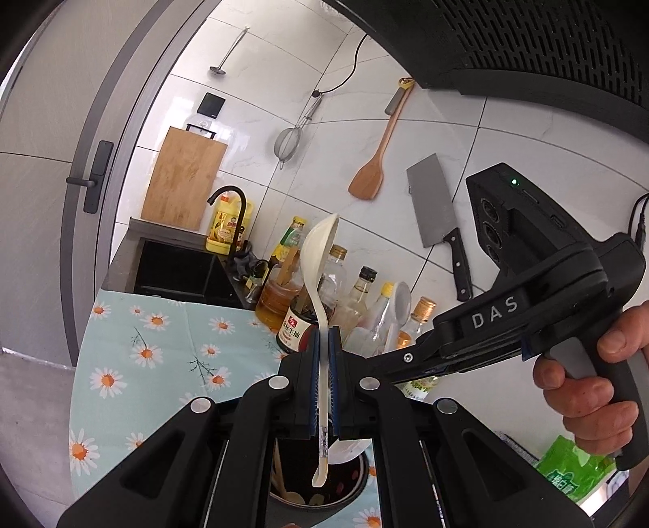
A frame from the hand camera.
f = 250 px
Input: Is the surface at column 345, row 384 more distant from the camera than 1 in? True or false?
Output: True.
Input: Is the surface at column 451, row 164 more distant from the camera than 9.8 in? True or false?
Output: True.
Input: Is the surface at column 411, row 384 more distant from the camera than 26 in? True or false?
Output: False.
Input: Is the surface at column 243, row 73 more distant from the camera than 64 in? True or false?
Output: False.
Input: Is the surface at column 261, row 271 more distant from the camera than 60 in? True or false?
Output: False.
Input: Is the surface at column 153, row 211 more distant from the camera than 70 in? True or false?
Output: False.
